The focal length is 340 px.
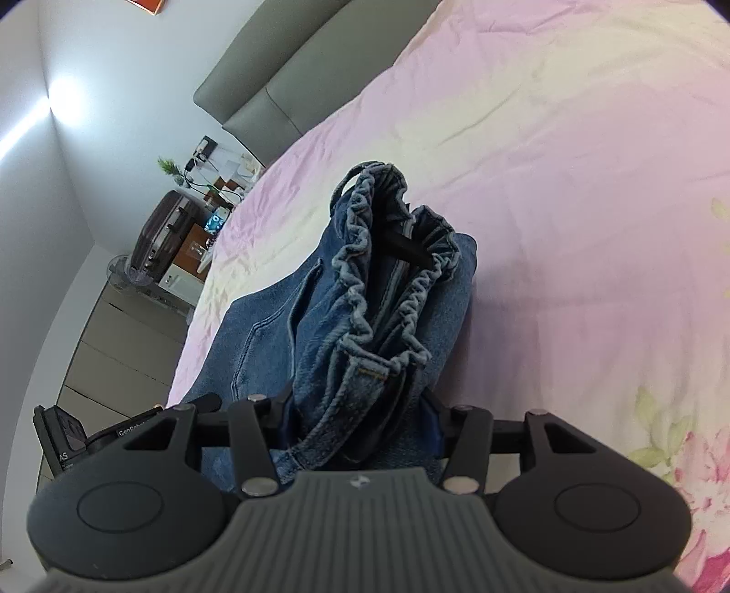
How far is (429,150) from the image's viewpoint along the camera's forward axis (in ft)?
1.416

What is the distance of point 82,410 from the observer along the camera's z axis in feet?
6.868

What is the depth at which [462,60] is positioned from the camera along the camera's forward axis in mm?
476

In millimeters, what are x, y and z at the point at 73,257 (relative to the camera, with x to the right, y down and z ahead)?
(-2721, -458, 2318)

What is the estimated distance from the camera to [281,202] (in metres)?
0.791

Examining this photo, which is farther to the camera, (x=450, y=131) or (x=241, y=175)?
(x=241, y=175)

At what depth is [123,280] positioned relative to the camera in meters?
2.533

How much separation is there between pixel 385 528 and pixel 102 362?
10.969 ft

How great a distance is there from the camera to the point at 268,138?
1.199 m

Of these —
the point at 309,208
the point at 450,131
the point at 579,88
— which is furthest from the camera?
the point at 309,208

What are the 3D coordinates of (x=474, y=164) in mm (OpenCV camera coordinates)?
(126, -162, 353)

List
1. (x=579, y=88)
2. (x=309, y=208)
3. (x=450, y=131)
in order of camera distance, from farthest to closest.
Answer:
(x=309, y=208) → (x=450, y=131) → (x=579, y=88)

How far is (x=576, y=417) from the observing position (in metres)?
0.178

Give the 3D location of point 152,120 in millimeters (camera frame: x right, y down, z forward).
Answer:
(-1155, -1012, 1396)

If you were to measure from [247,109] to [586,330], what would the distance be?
137.6cm

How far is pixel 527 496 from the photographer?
0.167 feet

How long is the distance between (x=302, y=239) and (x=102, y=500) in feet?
1.953

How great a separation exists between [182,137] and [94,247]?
2.029 metres

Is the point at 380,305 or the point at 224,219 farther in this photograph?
the point at 224,219

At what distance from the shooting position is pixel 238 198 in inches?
67.34

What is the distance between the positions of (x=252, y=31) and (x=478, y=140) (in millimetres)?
1074

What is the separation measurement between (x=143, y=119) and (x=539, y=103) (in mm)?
1953

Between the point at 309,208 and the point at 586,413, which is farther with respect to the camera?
the point at 309,208
